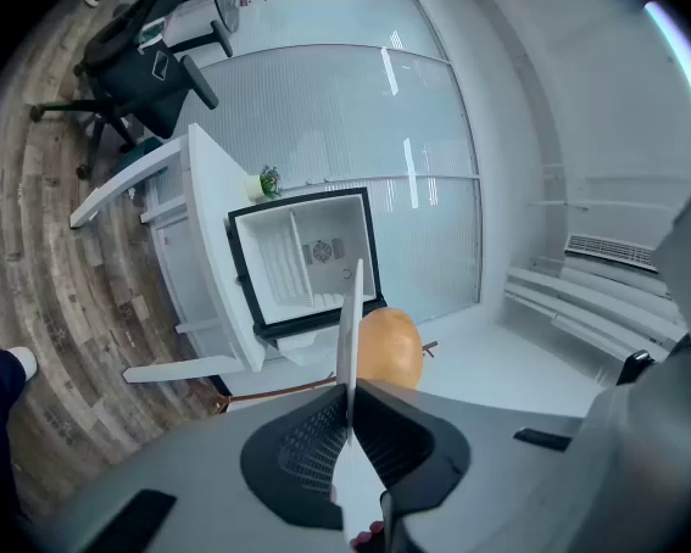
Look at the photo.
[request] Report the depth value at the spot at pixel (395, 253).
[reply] Estimated at 1.177 metres.
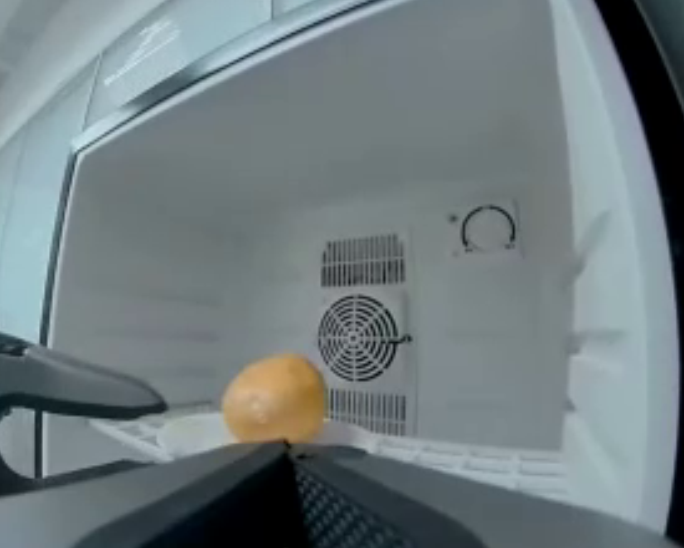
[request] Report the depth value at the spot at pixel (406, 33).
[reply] Estimated at 0.160 metres.
